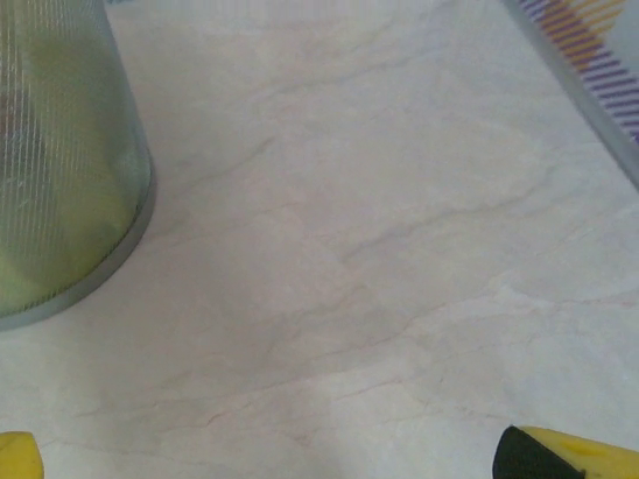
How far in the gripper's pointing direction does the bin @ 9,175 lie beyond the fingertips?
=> 14.6 cm.
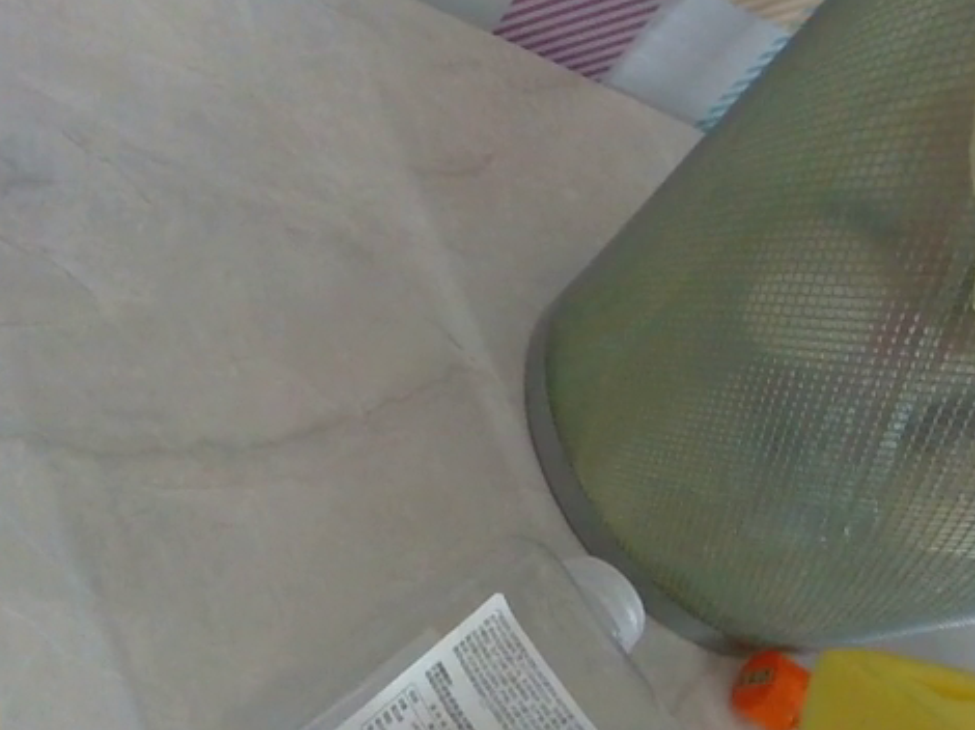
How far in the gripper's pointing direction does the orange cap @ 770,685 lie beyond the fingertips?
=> 17.5 cm.
